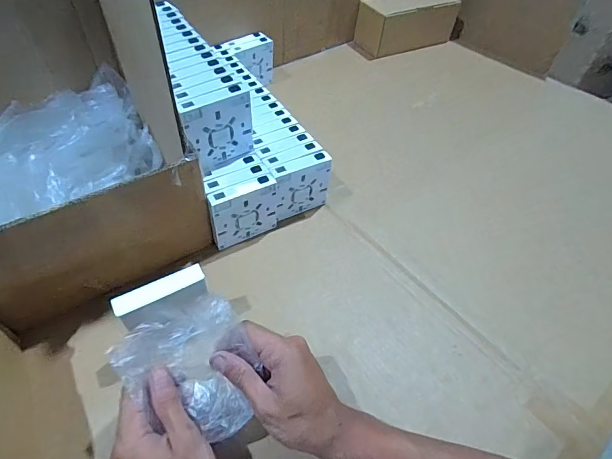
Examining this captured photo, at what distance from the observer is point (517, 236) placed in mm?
543

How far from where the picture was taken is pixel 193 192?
0.414 meters

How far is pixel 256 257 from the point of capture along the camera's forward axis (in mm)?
488

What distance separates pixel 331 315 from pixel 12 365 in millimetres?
341

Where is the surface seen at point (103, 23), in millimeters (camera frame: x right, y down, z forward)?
(-282, -287, 505)

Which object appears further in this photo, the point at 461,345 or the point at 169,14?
the point at 169,14

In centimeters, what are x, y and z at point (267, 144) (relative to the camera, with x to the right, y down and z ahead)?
(-5.2, -11.6, 50.8)

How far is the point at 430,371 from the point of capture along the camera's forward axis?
1.390 feet

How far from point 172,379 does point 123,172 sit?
29.2 cm

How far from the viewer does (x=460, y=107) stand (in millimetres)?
722

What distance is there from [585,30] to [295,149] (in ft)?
6.848

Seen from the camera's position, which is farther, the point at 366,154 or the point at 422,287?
the point at 366,154

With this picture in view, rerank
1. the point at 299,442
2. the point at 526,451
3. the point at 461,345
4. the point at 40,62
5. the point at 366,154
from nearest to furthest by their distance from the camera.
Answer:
the point at 299,442 < the point at 526,451 < the point at 461,345 < the point at 40,62 < the point at 366,154

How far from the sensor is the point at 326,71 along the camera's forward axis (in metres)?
0.812

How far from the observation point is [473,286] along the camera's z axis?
48.7cm

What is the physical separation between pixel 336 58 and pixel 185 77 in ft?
1.611

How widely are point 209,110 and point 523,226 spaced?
0.452 meters

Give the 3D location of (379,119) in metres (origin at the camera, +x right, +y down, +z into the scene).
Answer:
(0.135, -0.204, 0.699)

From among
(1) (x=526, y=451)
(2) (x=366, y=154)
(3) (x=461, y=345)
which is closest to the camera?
(1) (x=526, y=451)

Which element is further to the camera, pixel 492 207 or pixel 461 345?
pixel 492 207

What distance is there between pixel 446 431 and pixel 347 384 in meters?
0.102

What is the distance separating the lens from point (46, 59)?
492mm

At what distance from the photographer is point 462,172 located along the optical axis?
2.009 feet
